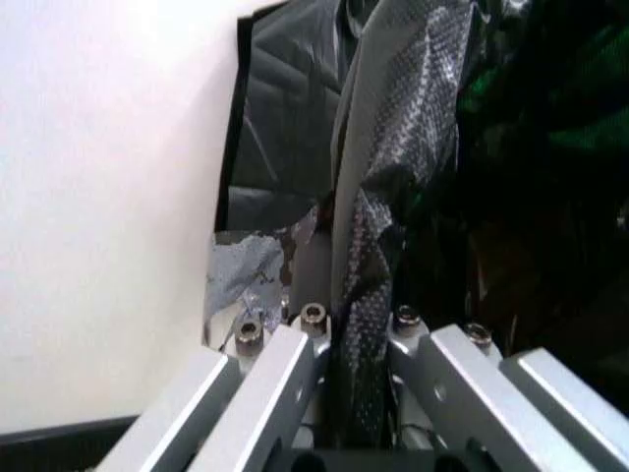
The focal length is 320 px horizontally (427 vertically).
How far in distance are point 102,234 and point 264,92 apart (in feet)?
0.737

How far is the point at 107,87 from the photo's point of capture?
1.093 ft

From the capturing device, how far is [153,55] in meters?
0.348

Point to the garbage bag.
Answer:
[392, 178]

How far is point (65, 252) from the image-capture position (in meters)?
0.347

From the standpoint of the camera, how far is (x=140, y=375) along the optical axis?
0.423 meters

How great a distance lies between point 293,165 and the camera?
0.430 m

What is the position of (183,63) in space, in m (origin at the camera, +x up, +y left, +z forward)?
(0.152, 0.150, 0.365)

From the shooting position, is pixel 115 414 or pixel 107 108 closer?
pixel 107 108

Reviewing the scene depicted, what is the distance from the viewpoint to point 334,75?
435 mm

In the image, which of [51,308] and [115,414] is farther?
[115,414]

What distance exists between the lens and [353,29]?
1.431ft

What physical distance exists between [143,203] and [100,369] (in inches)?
6.64

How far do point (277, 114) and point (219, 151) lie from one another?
84 millimetres

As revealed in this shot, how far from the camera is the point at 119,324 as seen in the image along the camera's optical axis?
39.5 cm

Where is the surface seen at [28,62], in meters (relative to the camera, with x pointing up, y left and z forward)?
(0.126, 0.269, 0.298)

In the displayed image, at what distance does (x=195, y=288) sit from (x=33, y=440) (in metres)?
0.220
